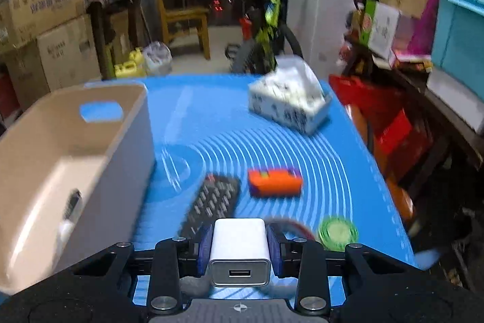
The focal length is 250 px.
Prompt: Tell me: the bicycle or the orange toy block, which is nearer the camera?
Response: The orange toy block.

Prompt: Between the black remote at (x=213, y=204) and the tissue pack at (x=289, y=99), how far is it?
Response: 0.231 m.

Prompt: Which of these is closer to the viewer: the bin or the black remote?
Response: The black remote.

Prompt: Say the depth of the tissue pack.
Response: 0.413 m.

